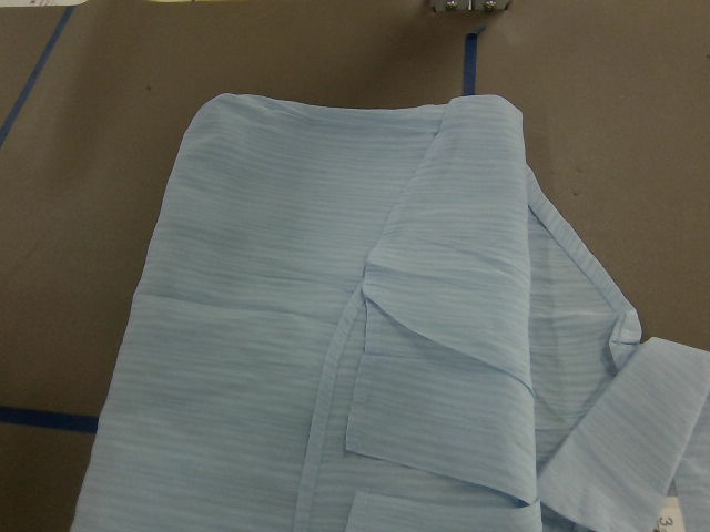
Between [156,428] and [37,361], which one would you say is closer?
[156,428]

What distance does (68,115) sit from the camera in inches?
17.37

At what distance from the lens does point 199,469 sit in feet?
0.961

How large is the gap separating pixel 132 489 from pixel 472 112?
338 mm

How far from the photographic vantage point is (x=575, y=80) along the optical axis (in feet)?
1.326

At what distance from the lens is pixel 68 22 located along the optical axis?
500 mm

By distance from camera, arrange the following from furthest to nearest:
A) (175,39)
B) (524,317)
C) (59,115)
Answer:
1. (175,39)
2. (59,115)
3. (524,317)

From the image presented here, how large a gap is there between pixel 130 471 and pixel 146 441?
1.8cm

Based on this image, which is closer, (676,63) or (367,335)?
(367,335)

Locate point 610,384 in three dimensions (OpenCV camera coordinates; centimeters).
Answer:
(14.7, 6.9, 29.6)

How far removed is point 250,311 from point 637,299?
0.246 m

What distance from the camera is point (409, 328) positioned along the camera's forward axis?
321 mm

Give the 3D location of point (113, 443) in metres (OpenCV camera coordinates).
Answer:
(-0.144, 0.107, 0.305)

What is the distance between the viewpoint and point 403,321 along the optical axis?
32.3 centimetres

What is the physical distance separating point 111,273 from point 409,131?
24.3 centimetres

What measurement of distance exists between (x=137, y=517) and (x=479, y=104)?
353mm

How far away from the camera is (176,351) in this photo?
1.084ft

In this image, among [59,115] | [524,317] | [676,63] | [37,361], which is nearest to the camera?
[524,317]

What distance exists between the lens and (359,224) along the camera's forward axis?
0.365 m

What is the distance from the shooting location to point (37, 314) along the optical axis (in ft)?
1.164

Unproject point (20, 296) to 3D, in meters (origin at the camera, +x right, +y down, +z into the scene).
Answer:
(-0.238, 0.023, 0.363)

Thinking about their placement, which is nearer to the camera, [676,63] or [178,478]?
[178,478]

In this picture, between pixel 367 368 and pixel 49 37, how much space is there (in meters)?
0.454
